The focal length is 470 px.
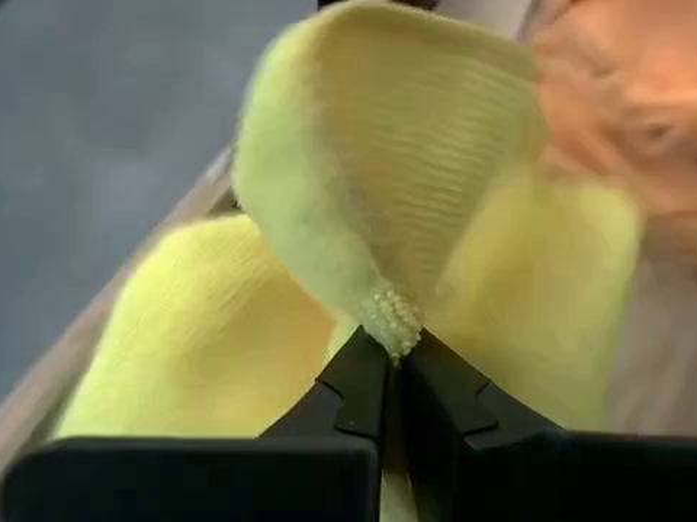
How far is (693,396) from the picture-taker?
0.780 feet

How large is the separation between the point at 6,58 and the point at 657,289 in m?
1.57

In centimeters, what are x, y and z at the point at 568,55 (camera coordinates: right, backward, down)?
(12.1, -25.7, -11.3)

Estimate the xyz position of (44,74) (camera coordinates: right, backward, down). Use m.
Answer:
(-0.807, -1.242, -0.495)

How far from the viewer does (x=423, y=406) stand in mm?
75

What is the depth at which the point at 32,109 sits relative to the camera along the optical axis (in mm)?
1212

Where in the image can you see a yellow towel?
(381,189)

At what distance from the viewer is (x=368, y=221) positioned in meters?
0.10

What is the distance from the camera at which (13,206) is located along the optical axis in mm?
1136

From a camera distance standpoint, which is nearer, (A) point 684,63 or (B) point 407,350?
(B) point 407,350

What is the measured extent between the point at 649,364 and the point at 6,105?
1.50 metres

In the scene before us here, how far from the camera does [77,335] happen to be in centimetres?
22.1

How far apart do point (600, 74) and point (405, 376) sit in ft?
0.78

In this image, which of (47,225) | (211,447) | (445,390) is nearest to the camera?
(211,447)

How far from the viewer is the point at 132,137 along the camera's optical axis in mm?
1202

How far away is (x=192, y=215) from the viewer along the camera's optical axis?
0.773 feet

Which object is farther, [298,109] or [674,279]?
[674,279]

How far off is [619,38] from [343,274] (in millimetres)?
234
